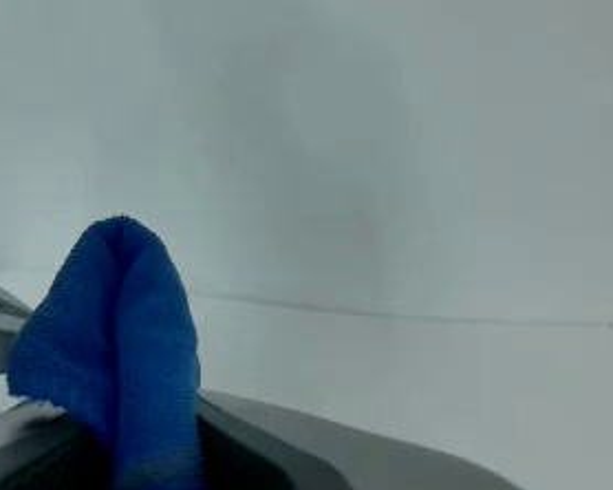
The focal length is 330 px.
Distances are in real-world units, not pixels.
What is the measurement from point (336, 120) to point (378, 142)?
0.062m

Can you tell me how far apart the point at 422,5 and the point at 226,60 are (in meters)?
0.270

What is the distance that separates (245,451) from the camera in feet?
0.238

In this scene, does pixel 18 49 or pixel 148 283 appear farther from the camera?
pixel 18 49

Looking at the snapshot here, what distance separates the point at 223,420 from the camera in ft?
0.271

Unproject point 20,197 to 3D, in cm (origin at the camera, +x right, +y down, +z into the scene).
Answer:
(-54.2, -8.9, 47.9)

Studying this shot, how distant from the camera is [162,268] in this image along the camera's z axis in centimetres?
9.7

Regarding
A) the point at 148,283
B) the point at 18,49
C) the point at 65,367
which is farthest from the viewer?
the point at 18,49

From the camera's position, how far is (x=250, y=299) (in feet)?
1.784

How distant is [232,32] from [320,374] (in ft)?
1.495

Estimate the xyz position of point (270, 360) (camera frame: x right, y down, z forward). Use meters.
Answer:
(-0.039, 0.145, 0.419)

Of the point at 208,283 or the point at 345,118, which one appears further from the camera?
the point at 208,283

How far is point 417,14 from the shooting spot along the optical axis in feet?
1.321

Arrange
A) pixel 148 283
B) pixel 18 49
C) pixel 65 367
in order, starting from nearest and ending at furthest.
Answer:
1. pixel 65 367
2. pixel 148 283
3. pixel 18 49

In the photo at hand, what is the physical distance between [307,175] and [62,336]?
42.9 cm

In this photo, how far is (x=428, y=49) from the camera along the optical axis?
1.372ft

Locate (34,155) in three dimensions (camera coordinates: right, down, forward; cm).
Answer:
(-48.1, -16.6, 45.2)

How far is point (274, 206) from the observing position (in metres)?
0.494

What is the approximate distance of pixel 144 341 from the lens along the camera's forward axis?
3.36 inches

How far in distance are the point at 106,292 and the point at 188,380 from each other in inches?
1.41

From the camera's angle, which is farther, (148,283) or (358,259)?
(358,259)

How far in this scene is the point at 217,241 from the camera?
0.516 meters

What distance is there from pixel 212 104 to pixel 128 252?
0.408 m
